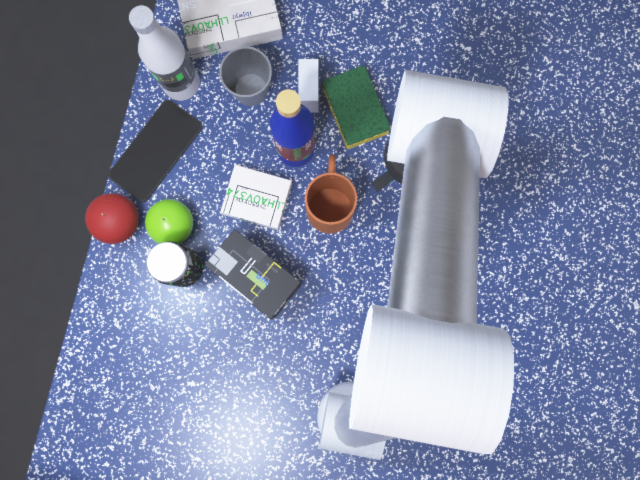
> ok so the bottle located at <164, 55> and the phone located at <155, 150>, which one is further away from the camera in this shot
the phone
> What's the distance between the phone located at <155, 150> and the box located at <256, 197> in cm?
17.8 cm
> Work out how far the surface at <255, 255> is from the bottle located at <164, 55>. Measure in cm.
29.8 cm
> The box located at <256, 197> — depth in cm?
99.4 cm
